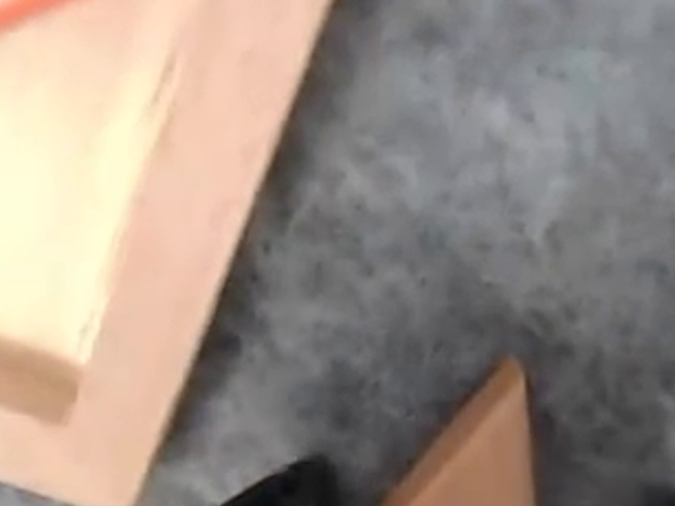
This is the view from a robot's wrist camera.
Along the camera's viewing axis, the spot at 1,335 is 4.4 in out.
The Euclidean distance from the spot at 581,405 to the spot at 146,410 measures 1.9 in.
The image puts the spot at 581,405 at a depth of 4.4 in.
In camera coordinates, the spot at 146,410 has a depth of 4.2 in.
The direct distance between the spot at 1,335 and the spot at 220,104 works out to 1.5 in.
